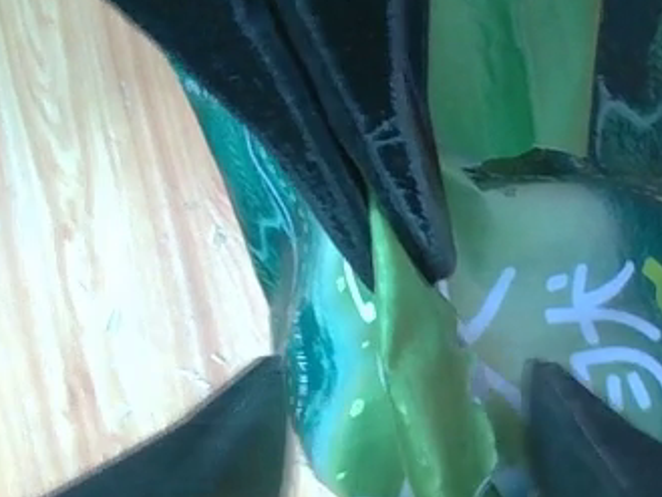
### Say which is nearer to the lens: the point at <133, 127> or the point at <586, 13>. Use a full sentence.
Of the point at <133, 127> and the point at <586, 13>, the lower depth value goes to the point at <586, 13>.

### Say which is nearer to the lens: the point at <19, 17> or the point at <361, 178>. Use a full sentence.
Between the point at <19, 17> and the point at <361, 178>, the one more in the foreground is the point at <361, 178>.

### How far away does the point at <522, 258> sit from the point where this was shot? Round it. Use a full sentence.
The estimated depth of the point at <522, 258> from the camera is 6 in.

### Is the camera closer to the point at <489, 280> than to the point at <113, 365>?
yes

